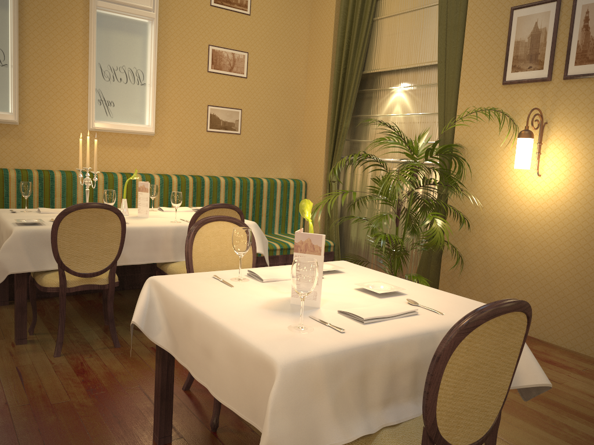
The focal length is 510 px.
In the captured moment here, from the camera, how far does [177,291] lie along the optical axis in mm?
1995

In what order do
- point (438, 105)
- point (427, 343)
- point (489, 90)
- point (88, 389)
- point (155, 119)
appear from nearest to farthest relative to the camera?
point (427, 343)
point (88, 389)
point (489, 90)
point (438, 105)
point (155, 119)

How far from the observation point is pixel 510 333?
1.49 metres

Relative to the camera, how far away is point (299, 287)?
5.26 ft

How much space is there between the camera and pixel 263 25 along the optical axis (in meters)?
6.03

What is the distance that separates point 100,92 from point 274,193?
2212 mm

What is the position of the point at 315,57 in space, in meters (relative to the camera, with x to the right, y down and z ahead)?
(0.23, -2.04, 6.32)

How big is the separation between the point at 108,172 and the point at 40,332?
2.11 m

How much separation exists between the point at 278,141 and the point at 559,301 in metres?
3.68

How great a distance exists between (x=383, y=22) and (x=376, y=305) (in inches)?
174

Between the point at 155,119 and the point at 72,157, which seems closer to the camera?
the point at 72,157

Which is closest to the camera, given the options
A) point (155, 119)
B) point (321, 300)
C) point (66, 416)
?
point (321, 300)

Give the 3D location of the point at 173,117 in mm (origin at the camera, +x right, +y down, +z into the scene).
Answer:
(-1336, -1136, 5550)

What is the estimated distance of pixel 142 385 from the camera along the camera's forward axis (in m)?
2.83

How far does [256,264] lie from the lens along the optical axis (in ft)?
17.9

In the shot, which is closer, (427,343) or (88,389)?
(427,343)

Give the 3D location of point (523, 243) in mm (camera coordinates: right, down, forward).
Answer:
(1831, 166, 4159)

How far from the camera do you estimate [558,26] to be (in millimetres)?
3892

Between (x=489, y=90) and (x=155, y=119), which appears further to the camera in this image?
(x=155, y=119)

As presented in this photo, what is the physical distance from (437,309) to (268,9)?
5020 mm

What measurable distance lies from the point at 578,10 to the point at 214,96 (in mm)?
3614

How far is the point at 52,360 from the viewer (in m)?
3.08

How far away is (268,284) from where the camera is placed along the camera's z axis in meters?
2.19
